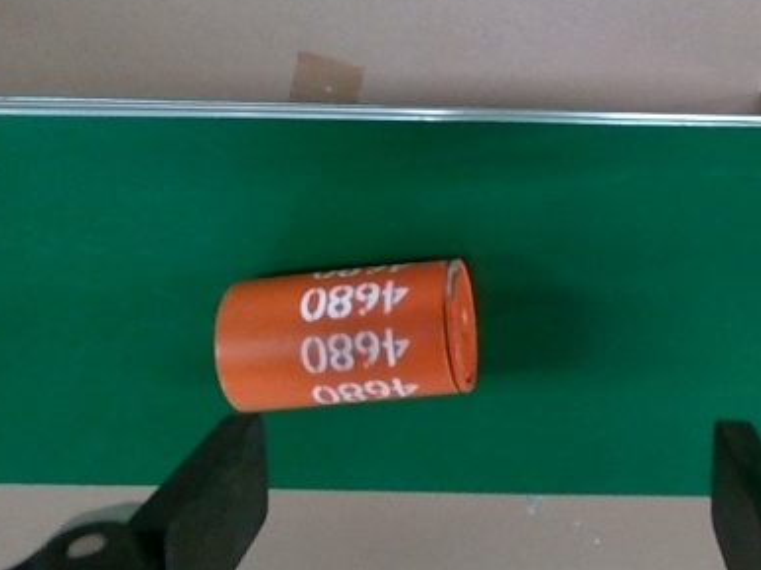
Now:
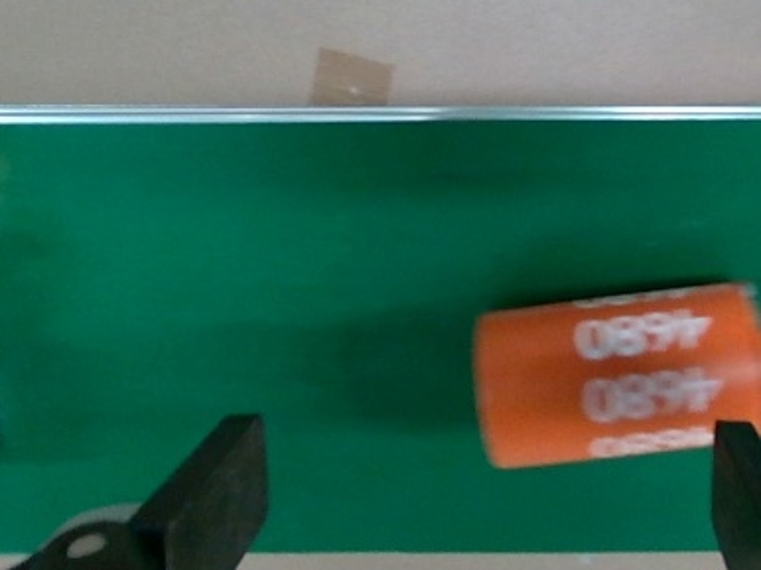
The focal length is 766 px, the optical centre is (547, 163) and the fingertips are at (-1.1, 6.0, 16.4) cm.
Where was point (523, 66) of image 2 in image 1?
[477, 71]
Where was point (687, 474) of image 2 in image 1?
[616, 430]
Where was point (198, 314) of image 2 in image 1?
[185, 283]
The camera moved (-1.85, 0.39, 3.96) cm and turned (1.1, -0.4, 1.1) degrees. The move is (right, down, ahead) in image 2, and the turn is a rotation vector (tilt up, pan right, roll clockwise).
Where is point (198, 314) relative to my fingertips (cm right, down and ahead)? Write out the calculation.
Same point in image 1: (185, 283)
Lens distortion: small, but the parallax is too slight for a reliable depth
Depth by eye ~ 23.7 cm
Right of the camera = (x - centre x) * depth / focal length = (198 - 547) * 23.7 / 766 = -10.8 cm
Down from the camera = (y - centre y) * depth / focal length = (314 - 163) * 23.7 / 766 = 4.7 cm
Offset = (right, down, depth) - fingertips = (-10.8, 4.7, 23.7) - (-1.1, 6.0, 16.4) = (-9.7, -1.3, 7.3) cm
Between the fingers? no
